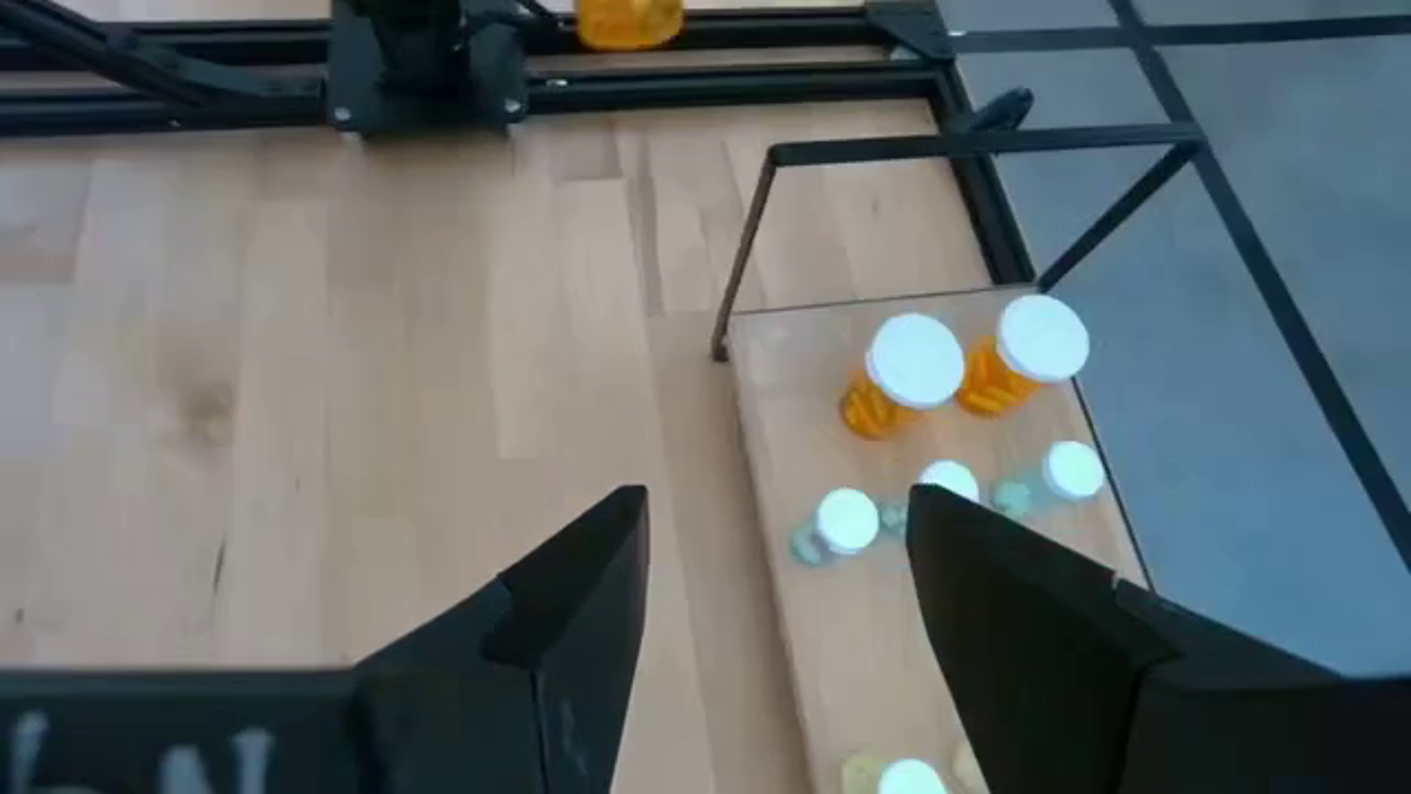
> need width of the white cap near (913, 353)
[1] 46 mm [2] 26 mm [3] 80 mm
1
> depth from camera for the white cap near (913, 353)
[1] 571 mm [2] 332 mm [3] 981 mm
2
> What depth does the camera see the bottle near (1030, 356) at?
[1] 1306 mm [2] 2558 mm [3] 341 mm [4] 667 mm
3
